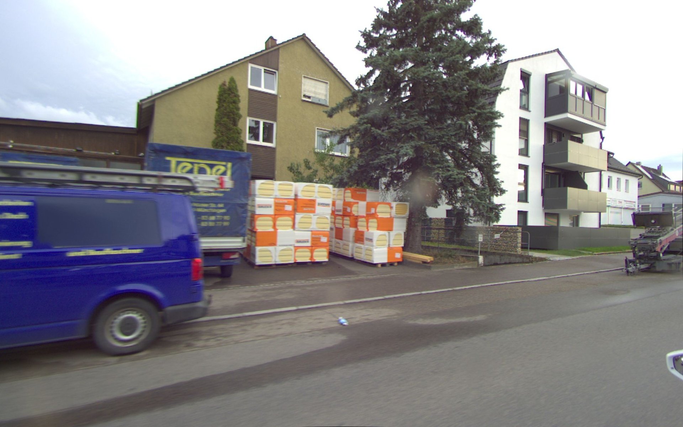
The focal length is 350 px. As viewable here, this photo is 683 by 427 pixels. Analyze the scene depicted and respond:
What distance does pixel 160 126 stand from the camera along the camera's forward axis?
15494 mm

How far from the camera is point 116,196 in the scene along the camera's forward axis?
163 inches

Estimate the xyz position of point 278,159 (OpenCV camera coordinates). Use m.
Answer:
(-3.45, -2.83, 18.32)

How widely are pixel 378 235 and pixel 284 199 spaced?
3.26 meters

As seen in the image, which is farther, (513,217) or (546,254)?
(513,217)

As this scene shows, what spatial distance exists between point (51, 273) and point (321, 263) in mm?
7941

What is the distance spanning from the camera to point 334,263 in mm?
11243

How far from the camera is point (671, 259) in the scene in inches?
460

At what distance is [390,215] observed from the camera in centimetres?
1176

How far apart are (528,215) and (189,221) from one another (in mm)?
22575

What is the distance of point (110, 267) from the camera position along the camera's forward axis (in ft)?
13.2

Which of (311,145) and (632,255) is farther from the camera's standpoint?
(311,145)

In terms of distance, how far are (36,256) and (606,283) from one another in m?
11.2

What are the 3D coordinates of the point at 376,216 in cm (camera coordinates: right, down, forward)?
(107, 2, 1150)

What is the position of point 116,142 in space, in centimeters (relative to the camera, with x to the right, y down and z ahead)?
(-1225, -379, 1882)

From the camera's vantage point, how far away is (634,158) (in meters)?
64.7

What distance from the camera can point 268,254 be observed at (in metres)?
10.6

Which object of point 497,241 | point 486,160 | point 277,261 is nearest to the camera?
point 277,261

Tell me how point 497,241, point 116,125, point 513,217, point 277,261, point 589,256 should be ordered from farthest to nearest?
point 513,217 → point 116,125 → point 497,241 → point 589,256 → point 277,261

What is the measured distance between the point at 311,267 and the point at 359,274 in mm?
1896

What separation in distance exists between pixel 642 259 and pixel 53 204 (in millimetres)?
15633

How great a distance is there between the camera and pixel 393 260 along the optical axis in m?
11.9

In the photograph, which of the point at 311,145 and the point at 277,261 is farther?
the point at 311,145
